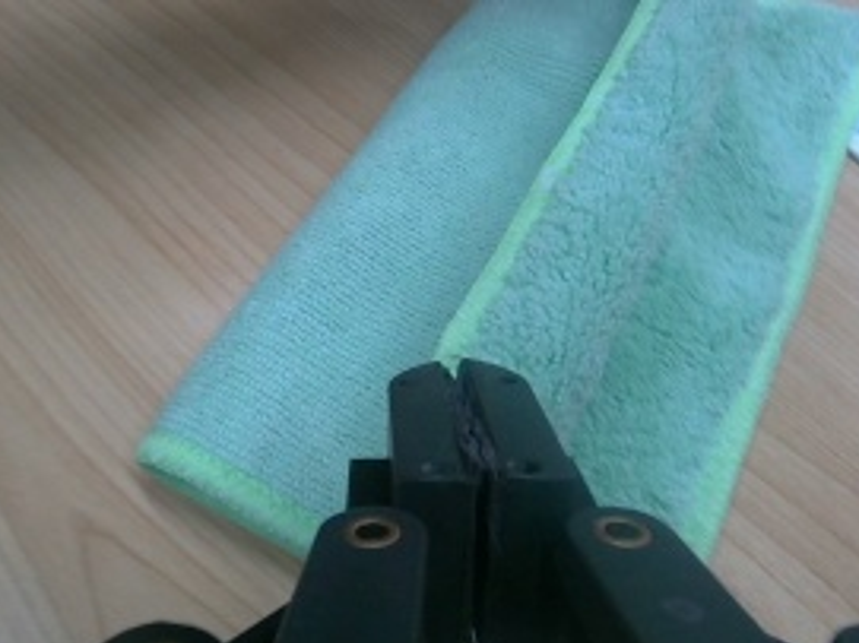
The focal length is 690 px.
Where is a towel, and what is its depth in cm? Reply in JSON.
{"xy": [562, 226], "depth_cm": 16.4}
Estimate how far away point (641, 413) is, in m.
0.166
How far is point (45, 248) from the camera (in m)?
0.191
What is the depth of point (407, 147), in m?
0.203
